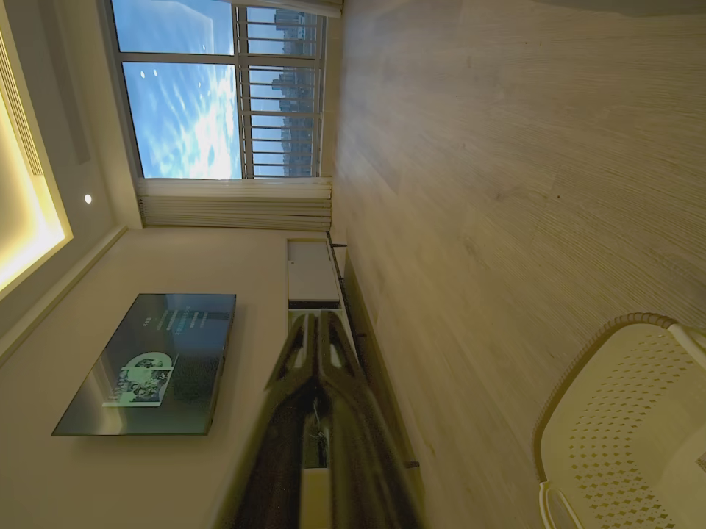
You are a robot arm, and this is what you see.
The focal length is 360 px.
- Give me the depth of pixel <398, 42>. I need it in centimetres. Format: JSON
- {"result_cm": 171.1}
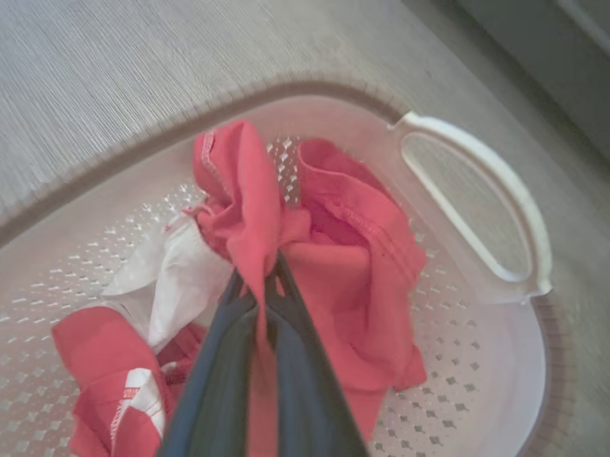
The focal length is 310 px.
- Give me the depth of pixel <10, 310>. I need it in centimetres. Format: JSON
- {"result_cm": 15.8}
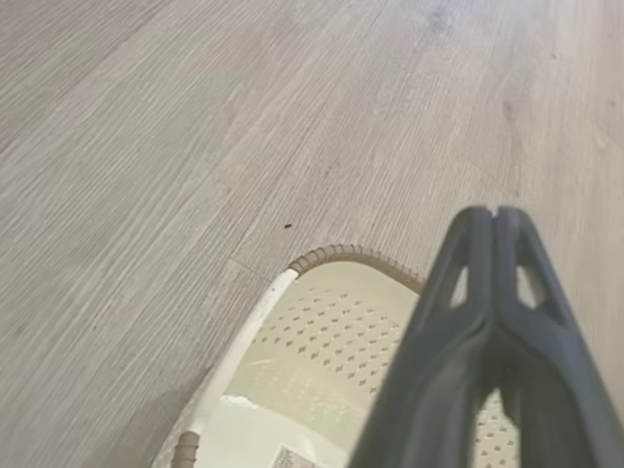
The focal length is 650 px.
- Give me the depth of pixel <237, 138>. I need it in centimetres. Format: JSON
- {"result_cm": 69.0}
